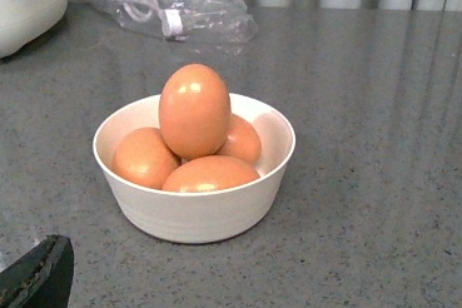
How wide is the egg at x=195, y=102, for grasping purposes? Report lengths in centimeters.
About 4.1 cm.
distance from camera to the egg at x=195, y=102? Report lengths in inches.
Somewhere near 10.9 in.
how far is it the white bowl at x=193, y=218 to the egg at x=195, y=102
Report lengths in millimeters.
64 mm
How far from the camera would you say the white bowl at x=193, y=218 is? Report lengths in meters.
The camera is 0.262 m from the white bowl at x=193, y=218.
